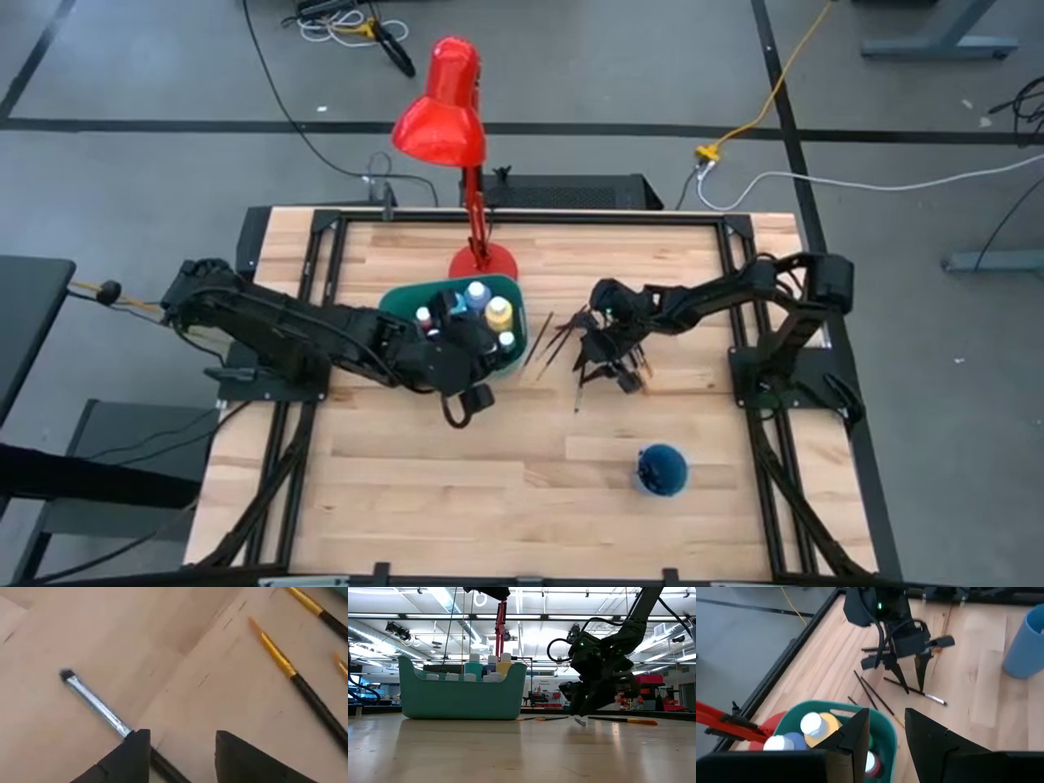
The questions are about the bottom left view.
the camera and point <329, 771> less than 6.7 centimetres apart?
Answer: nope
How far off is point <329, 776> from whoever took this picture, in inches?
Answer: about 4.6 inches
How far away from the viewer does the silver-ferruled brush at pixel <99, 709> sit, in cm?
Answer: about 12.8 centimetres
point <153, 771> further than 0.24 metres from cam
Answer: nope
